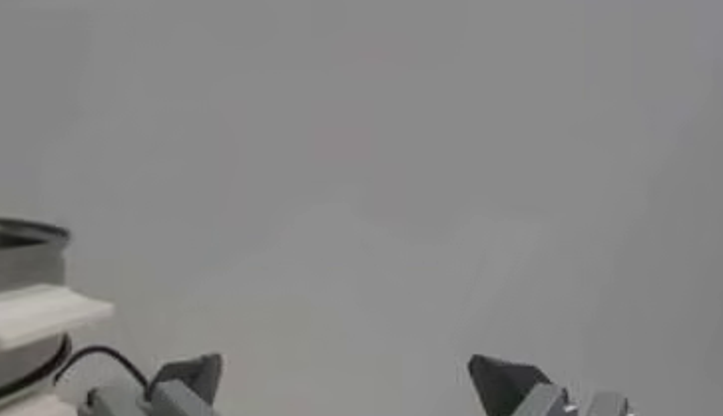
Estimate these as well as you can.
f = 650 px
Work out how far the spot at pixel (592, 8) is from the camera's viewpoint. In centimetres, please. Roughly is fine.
About 53 cm
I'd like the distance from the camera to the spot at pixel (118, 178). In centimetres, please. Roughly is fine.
About 65 cm
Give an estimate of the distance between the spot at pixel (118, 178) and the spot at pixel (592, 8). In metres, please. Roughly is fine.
About 0.46 m
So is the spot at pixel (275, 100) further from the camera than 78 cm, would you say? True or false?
False
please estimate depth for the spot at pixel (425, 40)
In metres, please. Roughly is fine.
About 0.57 m
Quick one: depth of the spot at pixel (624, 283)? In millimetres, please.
About 539 mm
